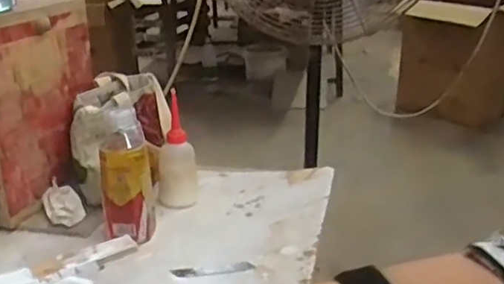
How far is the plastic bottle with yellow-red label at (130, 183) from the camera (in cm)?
80.2
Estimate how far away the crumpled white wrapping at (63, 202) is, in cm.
88.8
